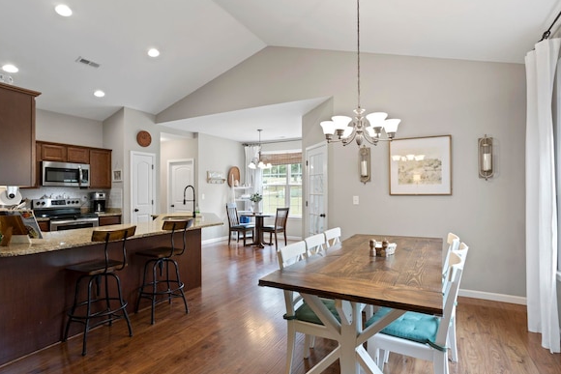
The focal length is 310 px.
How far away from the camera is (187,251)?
3.98 meters

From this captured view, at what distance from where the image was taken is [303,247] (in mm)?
2367

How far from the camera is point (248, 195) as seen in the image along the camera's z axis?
27.1 ft

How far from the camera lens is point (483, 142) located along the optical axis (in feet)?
11.5

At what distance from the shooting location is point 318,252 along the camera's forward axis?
104 inches

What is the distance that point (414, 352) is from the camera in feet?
5.64

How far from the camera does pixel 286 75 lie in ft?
15.6

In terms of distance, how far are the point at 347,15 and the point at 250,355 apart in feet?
11.0

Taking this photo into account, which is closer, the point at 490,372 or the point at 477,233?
the point at 490,372

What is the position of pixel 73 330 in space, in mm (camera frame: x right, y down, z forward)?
(-1817, 1268, 2782)

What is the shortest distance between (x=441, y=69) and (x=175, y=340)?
4019mm

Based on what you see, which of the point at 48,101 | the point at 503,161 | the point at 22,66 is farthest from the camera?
the point at 48,101

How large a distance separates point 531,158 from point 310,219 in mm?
3155

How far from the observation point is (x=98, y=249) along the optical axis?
3.02m

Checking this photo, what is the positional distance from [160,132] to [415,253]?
17.8 ft

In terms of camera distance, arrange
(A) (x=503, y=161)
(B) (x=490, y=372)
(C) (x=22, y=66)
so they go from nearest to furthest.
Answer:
(B) (x=490, y=372) → (A) (x=503, y=161) → (C) (x=22, y=66)

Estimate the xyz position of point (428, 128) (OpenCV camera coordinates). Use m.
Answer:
(1.79, -0.72, 3.78)

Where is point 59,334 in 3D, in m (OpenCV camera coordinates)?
(-1.86, 1.25, 2.66)

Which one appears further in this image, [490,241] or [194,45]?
[194,45]

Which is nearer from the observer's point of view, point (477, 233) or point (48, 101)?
point (477, 233)

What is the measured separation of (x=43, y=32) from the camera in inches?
145

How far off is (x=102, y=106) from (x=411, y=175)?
16.8ft

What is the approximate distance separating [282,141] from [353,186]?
426 cm
